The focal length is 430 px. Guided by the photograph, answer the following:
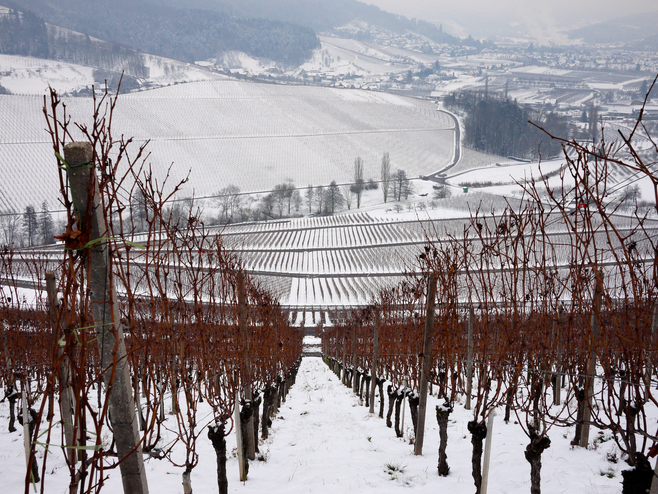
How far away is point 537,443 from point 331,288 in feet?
124

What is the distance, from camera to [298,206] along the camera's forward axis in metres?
76.8

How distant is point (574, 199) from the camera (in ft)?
11.1

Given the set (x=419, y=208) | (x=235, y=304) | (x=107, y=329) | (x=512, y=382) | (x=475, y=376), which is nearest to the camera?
(x=107, y=329)

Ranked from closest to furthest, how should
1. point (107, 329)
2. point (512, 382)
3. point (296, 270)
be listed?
point (107, 329)
point (512, 382)
point (296, 270)

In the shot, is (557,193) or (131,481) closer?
(131,481)

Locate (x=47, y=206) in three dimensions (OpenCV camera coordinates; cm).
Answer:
(-4293, -609, 6500)

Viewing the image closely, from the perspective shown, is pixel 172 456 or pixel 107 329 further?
pixel 172 456

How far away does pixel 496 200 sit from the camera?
2886 inches

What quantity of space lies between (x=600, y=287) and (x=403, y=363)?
285 inches

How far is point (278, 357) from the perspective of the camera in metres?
11.8

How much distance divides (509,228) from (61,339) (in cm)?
426

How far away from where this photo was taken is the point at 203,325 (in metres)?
5.79

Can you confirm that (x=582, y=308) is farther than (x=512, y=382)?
No

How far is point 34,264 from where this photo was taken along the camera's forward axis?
5086 mm

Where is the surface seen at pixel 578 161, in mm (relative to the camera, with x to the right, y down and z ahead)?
(1683, -574, 2875)

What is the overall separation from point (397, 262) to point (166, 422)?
37.7 meters

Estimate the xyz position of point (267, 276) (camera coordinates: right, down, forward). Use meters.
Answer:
(-6.17, 2.98, 42.53)

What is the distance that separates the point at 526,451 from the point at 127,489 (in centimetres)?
389

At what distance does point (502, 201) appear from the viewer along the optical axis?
74.3m

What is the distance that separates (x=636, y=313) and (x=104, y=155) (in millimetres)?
3946

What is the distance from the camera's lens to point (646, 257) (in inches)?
1772

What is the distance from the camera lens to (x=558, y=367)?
30.0ft
